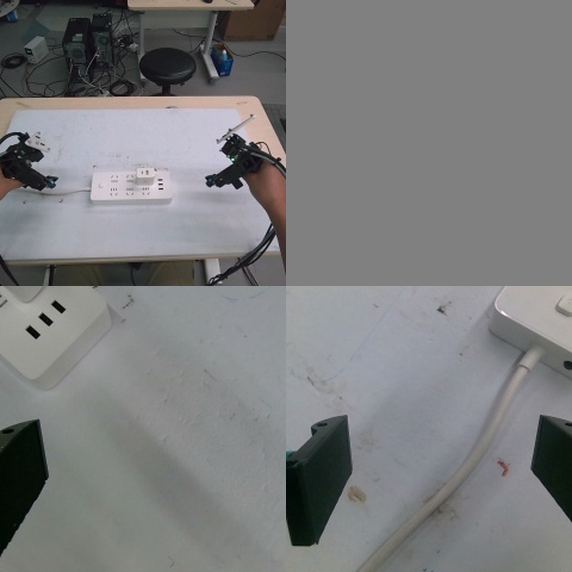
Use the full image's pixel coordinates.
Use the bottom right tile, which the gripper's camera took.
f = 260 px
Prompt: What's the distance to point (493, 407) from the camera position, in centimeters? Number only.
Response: 19.7

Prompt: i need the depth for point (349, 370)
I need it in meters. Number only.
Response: 0.218

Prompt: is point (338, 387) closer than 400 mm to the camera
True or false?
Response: true

